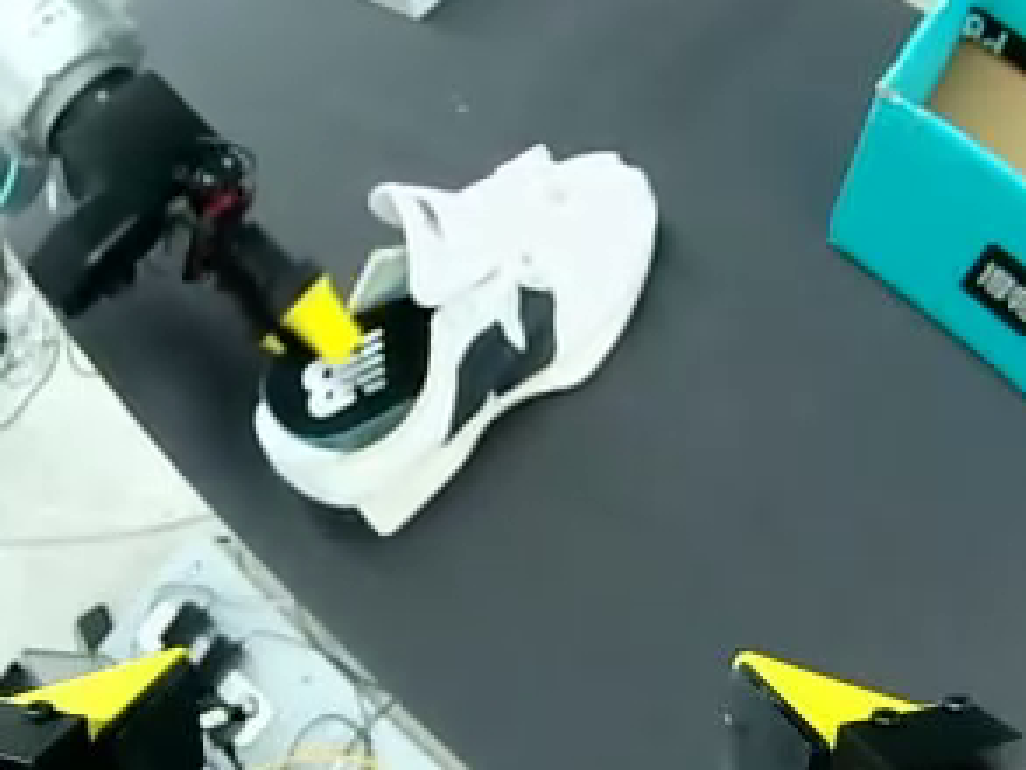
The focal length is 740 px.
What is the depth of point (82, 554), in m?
1.37
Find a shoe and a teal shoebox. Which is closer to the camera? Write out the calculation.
Shoe: at (516, 281), depth: about 40.9 cm
Teal shoebox: at (1017, 299), depth: about 34.5 cm
Comparison: 34.5 < 40.9
Closer: teal shoebox
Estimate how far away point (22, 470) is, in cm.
147.5
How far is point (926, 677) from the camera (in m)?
0.36
